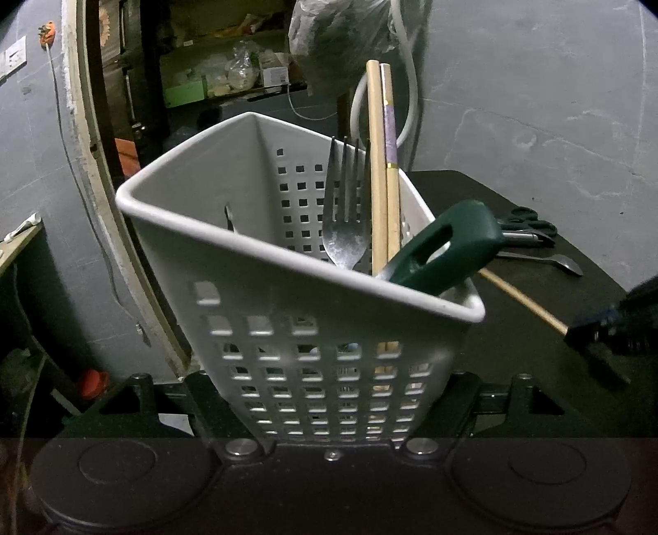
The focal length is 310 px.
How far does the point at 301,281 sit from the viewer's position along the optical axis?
61 mm

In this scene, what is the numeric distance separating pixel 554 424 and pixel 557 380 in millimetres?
192

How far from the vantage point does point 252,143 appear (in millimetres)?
140

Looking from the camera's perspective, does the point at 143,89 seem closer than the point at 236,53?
Yes

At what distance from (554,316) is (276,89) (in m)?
1.930

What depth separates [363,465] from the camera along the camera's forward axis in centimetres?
5.3

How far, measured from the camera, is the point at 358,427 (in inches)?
3.87

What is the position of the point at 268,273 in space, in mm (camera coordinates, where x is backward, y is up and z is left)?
(-60, 3, 13)

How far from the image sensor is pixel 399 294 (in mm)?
61

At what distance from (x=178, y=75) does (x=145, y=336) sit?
1565mm

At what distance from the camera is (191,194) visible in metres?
0.092

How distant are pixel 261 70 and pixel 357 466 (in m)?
2.090

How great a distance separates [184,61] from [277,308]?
2.081 meters

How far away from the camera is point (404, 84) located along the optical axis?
59.5 centimetres

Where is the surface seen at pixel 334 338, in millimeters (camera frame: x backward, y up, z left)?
(-71, -12, 0)

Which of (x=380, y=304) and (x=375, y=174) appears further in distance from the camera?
(x=375, y=174)

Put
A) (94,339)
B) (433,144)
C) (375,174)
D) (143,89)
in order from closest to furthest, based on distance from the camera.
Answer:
(375,174), (433,144), (94,339), (143,89)

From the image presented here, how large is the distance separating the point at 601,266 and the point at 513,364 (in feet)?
0.864

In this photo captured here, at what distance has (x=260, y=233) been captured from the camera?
0.527 ft

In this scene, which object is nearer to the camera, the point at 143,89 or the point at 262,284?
the point at 262,284

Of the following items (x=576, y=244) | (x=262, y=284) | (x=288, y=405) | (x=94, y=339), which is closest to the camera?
(x=262, y=284)

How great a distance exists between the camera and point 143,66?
0.952 metres

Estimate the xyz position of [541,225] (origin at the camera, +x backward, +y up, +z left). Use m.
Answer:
(-0.386, 0.096, -0.311)
